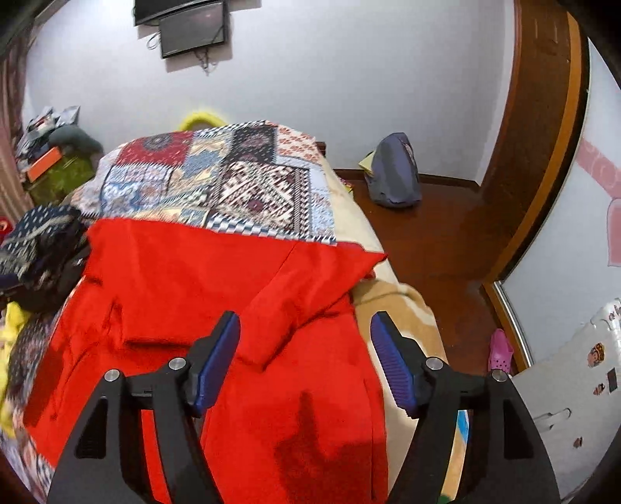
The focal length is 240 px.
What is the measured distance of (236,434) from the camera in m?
0.183

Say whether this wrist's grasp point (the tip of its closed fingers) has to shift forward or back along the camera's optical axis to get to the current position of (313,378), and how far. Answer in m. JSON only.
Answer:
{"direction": "forward", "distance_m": 0.103}

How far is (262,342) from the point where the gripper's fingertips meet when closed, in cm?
14.5

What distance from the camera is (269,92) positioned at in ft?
3.716

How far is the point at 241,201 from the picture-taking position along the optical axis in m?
0.509

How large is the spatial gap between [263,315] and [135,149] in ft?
2.334

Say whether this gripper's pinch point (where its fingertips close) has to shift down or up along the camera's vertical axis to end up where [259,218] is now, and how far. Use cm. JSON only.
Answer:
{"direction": "up", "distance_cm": 11.5}

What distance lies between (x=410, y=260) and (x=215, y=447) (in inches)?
43.34

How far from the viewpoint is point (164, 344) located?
0.246 metres

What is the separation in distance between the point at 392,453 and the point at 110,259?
1.583 feet

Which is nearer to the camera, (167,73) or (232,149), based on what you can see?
(232,149)

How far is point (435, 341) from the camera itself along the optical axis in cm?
30.3

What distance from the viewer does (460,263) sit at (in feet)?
3.454

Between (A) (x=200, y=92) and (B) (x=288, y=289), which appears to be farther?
(A) (x=200, y=92)

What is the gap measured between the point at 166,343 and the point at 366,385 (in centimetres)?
23.7

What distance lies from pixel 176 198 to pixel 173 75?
1.116 metres

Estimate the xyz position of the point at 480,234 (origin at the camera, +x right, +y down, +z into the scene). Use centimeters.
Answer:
(113.1, -13.8, 121.6)

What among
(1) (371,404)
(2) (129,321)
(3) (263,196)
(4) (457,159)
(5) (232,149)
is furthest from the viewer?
(4) (457,159)

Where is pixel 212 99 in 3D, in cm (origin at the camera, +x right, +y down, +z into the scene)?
(-53.4, -92.8, 111.8)

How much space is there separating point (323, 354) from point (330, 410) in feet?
0.217

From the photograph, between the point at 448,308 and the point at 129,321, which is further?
the point at 448,308

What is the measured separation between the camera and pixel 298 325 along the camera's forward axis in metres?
0.276

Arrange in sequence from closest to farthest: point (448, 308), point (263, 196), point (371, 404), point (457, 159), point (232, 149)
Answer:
point (371, 404) < point (263, 196) < point (232, 149) < point (448, 308) < point (457, 159)

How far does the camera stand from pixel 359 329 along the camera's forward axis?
0.935ft

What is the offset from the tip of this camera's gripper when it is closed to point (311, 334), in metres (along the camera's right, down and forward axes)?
(0.008, 0.056, 0.143)

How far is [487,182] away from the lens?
4.635ft

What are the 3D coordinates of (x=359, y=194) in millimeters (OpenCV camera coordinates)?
(350, -389, 1439)
